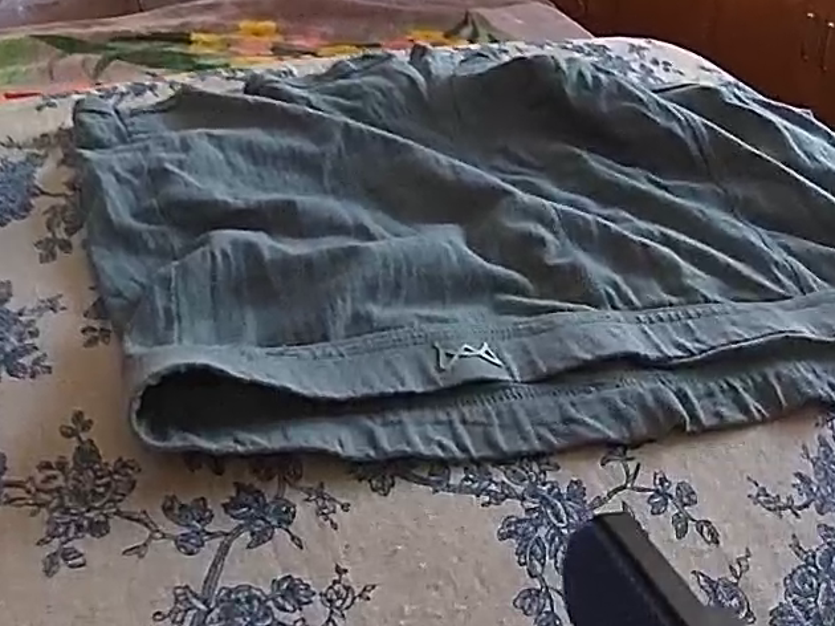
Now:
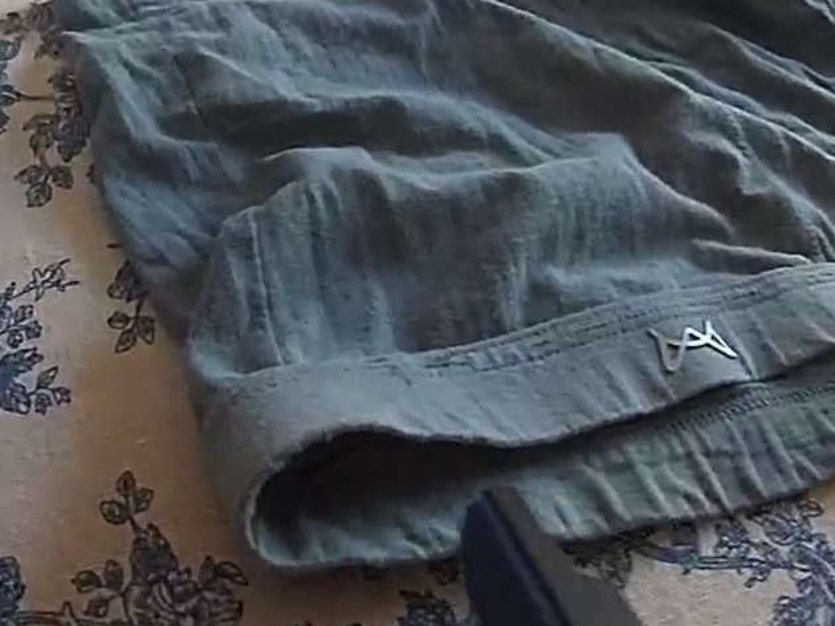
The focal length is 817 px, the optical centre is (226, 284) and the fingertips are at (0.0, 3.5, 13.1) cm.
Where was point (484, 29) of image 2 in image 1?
[374, 153]
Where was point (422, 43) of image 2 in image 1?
[327, 163]
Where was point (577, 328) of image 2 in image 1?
[379, 340]
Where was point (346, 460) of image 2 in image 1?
[196, 391]
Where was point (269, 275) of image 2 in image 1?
[180, 300]
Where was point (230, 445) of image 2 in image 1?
[130, 383]
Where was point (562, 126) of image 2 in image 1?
[417, 220]
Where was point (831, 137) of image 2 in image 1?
[649, 224]
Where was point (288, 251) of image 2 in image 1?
[194, 288]
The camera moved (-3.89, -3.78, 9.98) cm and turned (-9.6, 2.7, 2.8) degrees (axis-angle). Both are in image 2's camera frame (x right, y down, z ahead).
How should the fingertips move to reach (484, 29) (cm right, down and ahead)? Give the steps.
Same point in image 1: (374, 153)
Lens distortion: too large to triangulate
Estimated depth ~ 24.7 cm
Right of the camera ~ 8.4 cm
Down from the camera ~ -8.3 cm
From the fingertips = (right, down, depth) - fingertips = (8.4, -8.3, 24.7) - (0.0, 3.5, 13.1) = (8.4, -11.8, 11.6) cm
Would the fingertips close on that exact spot? no
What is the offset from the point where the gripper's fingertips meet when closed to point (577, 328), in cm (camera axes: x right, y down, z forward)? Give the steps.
Same point in image 1: (379, 340)
Lens distortion: too large to triangulate
Estimated depth ~ 16.6 cm
Right of the camera ~ 7.6 cm
Down from the camera ~ 0.9 cm
From the fingertips = (right, down, depth) - fingertips = (7.6, 0.9, 16.6) - (0.0, 3.5, 13.1) = (7.6, -2.6, 3.5) cm
Would the fingertips close on that exact spot? no
